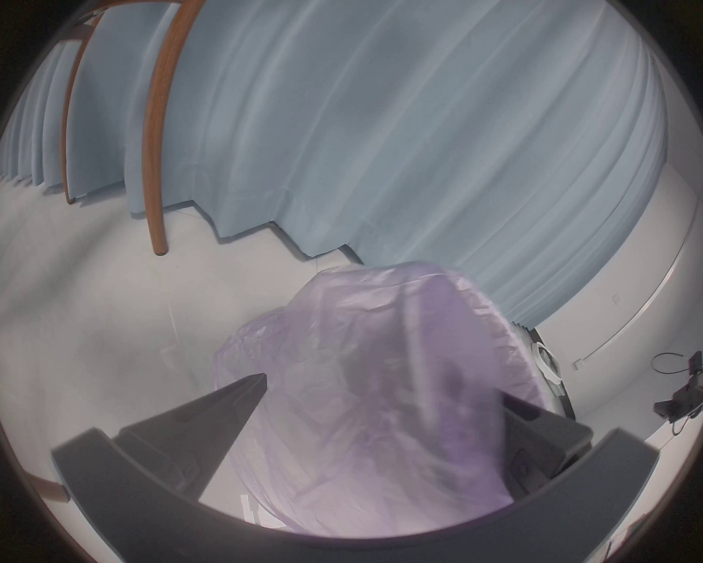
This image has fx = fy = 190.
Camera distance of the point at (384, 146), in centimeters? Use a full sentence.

Along the camera's viewing axis, the point at (384, 146) is 25.8 centimeters out.

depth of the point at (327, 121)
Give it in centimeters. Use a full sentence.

In this image, the depth of the point at (327, 121) is roughly 27.0 centimeters.

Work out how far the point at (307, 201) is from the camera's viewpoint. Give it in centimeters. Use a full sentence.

Along the camera's viewing axis, the point at (307, 201) is 35.6 centimeters out.

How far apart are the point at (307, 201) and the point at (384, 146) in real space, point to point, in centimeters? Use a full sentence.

A straight line from the point at (307, 201) to the point at (384, 146) would be 17.9 centimeters long.

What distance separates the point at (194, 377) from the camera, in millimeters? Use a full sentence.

The camera sees the point at (194, 377) at a depth of 178 millimeters.

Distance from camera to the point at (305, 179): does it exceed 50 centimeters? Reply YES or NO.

NO.

